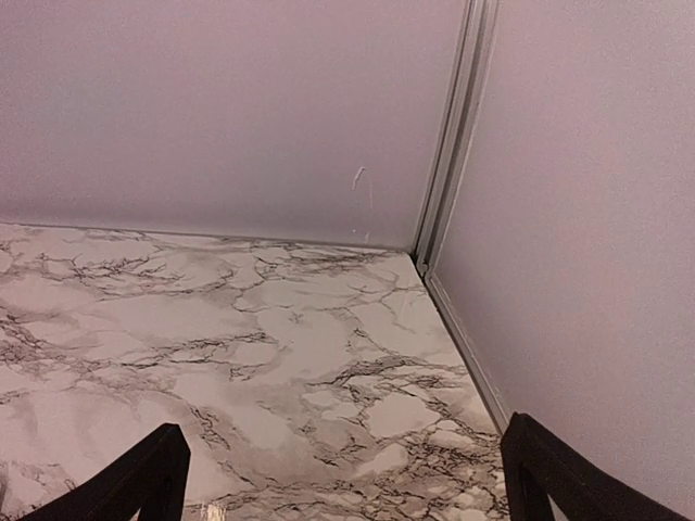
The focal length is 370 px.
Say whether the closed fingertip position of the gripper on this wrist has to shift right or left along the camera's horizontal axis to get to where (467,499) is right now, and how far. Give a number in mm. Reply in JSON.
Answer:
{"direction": "right", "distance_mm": 81}

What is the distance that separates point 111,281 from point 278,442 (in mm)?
246

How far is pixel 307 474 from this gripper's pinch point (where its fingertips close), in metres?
0.142

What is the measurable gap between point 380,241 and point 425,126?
0.560ft

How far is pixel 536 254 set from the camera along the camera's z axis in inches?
12.23

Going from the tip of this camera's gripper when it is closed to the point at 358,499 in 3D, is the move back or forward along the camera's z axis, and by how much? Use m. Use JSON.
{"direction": "forward", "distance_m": 0.101}

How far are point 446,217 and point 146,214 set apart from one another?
409mm

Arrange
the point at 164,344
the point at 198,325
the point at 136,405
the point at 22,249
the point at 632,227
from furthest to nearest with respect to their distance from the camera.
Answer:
the point at 22,249, the point at 198,325, the point at 164,344, the point at 136,405, the point at 632,227

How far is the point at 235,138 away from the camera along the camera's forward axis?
0.433 metres

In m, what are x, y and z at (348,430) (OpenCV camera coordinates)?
(0.006, 0.119, 0.241)

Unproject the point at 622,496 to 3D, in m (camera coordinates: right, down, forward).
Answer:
(0.056, 0.047, 0.049)

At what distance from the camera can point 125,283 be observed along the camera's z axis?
1.117 ft

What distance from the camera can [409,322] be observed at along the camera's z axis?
0.362 metres

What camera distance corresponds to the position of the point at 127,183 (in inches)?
17.20

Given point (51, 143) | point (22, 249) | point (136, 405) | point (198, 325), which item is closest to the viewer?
point (136, 405)

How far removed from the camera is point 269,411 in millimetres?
245

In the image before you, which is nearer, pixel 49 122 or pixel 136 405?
pixel 136 405

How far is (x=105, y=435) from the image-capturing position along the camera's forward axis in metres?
0.196

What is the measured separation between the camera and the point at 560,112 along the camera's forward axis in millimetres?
275

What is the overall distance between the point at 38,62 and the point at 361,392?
548mm

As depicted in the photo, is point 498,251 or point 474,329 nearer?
point 498,251

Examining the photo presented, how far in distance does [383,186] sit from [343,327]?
8.79 inches

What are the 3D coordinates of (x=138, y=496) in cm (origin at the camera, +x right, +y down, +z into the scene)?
(-4.5, 5.4, 6.4)

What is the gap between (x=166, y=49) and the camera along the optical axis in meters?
0.365

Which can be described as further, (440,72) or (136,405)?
(440,72)

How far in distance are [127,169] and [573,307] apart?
1.700 feet

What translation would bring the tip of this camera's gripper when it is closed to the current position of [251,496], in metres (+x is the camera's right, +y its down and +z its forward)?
(-0.054, 0.089, 0.092)
